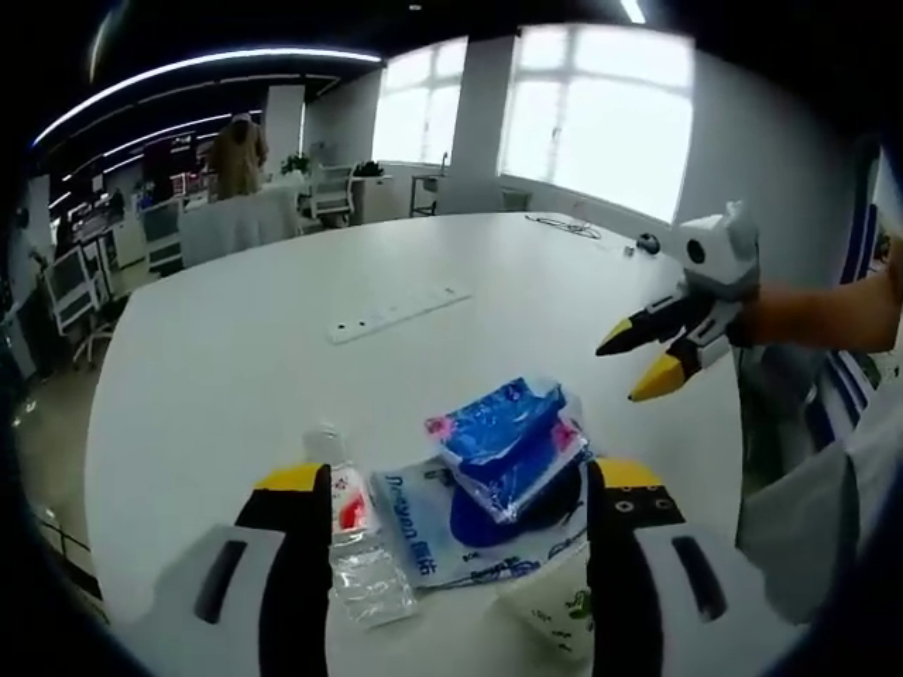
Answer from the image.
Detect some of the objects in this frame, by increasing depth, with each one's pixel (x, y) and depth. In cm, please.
white blue plastic package: [414, 501], 21.1 cm
blue plastic packet: [505, 446], 21.9 cm
white power strip: [353, 326], 43.2 cm
black computer mouse: [648, 243], 135.9 cm
black cable: [584, 230], 146.6 cm
green potted plant: [295, 162], 258.8 cm
office chair: [330, 196], 274.5 cm
green potted plant: [368, 168], 298.9 cm

